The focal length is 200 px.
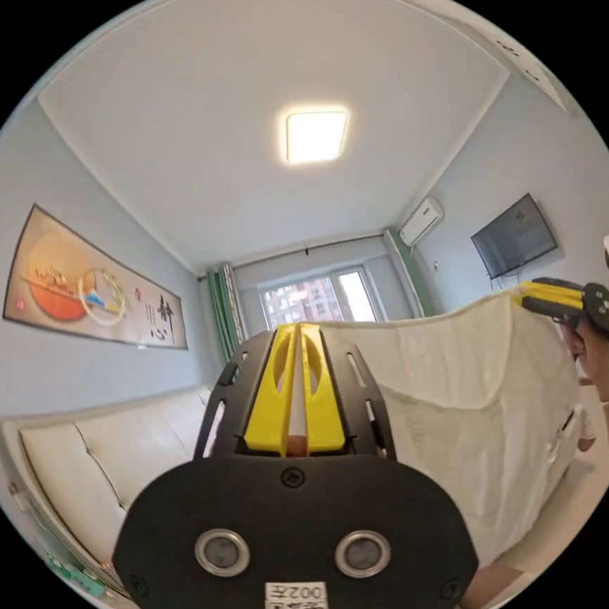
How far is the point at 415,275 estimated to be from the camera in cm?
303.4

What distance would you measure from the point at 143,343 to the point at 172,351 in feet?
1.306

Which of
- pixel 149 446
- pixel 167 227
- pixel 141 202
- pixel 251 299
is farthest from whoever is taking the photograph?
pixel 251 299

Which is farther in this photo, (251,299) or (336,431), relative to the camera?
(251,299)

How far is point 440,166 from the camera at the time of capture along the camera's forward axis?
6.453 feet

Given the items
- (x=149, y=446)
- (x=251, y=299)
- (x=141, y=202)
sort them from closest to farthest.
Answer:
(x=149, y=446) < (x=141, y=202) < (x=251, y=299)

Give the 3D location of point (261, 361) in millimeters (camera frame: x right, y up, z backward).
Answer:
(-20, -26, -88)

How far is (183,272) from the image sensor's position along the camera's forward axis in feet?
7.924

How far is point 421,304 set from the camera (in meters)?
2.910

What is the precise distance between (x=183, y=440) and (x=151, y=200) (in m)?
2.150

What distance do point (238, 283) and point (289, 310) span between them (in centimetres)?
89.3

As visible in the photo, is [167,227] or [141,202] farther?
[167,227]

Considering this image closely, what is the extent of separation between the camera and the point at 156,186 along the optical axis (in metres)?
1.376

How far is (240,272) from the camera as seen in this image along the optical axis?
2.946 m

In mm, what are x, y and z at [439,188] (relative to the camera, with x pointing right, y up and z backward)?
(1923, 1704, -2197)

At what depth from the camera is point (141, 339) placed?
1.272 m

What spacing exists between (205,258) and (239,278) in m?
0.587

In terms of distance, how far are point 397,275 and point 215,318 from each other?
3019mm

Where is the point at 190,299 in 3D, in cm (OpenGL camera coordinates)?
(-152.7, 8.8, -240.2)

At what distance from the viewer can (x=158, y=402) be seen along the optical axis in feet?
3.631

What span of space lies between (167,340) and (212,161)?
1.731 m

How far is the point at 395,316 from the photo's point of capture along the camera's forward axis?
9.887 feet

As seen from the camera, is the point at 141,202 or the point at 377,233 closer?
the point at 141,202
